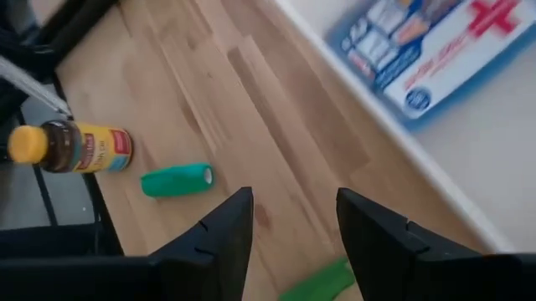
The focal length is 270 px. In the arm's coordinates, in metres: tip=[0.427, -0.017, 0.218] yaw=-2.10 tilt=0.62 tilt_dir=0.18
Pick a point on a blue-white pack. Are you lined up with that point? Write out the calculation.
Blue-white pack: pixel (435, 50)
Where the gripper would land if lowered vertically: (365, 186)
Error right in the picture ≈ 0.071 m
Error up in the picture ≈ 0.123 m
Picture right, in the arm's axes = (cos(yaw), sin(yaw)) = (cos(-2.10), sin(-2.10)) = (-0.505, -0.863)
Picture up, in the arm's axes = (-sin(yaw), cos(yaw)) = (0.863, -0.505)
Move = error right × picture right + error up × picture up = 0.071 × (-0.505, -0.863) + 0.123 × (0.863, -0.505) = (0.070, -0.123) m
Target = tip + move = (0.427, -0.017) + (0.070, -0.123) = (0.497, -0.140) m
Length of the move = √(0.070² + (-0.123)²) = 0.142 m
Lined up (within 0.02 m)? 0.142 ≥ 0.02, so no
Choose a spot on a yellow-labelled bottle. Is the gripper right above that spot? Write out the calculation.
Yellow-labelled bottle: pixel (79, 150)
Where the gripper would land if lowered vertically: (365, 186)
Error right in the picture ≈ -0.352 m
Error up in the picture ≈ 0.048 m
Picture right, in the arm's axes = (cos(yaw), sin(yaw)) = (cos(-2.10), sin(-2.10)) = (-0.505, -0.863)
Picture up, in the arm's axes = (-sin(yaw), cos(yaw)) = (0.863, -0.505)
Move = error right × picture right + error up × picture up = -0.352 × (-0.505, -0.863) + 0.048 × (0.863, -0.505) = (0.219, 0.280) m
Target = tip + move = (0.427, -0.017) + (0.219, 0.280) = (0.646, 0.263) m
Length of the move = √(0.219² + 0.280²) = 0.355 m
Lined up (within 0.02 m)? 0.355 ≥ 0.02, so no
